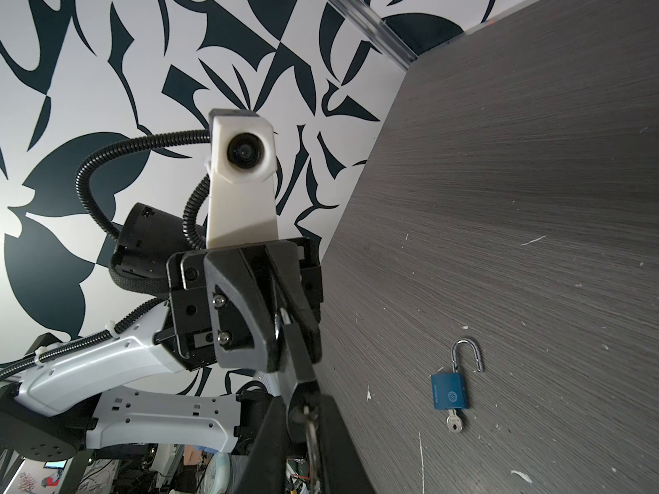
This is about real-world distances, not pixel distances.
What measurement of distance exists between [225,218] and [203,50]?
0.577 meters

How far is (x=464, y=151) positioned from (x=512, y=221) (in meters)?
0.153

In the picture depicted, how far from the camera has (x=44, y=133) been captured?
0.486 meters

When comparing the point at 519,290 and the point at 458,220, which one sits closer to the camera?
the point at 519,290

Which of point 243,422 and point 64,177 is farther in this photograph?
point 64,177

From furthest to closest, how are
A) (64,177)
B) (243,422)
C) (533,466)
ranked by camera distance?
(64,177) > (243,422) > (533,466)

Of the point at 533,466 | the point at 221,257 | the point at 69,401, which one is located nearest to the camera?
the point at 221,257

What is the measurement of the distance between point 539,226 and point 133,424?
1.783 feet

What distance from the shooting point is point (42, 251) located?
0.522m

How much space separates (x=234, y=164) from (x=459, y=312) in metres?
0.328

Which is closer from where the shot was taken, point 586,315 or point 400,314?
point 586,315

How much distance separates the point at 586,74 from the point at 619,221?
0.183 m

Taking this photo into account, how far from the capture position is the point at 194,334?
0.176 metres

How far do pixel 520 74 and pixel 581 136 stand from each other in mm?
154

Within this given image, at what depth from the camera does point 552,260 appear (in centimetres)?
31.3

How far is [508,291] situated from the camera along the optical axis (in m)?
0.335

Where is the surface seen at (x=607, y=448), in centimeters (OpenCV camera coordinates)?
(21.0, 14.4, 23.6)

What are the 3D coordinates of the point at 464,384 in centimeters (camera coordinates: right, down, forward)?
(15.1, 14.7, 33.5)

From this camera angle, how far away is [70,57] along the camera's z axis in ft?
1.578

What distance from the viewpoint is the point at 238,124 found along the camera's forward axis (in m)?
0.149

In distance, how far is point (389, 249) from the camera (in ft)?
1.712

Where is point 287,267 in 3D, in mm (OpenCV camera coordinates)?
(-25, 11, 155)

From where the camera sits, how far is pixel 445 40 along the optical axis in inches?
25.87
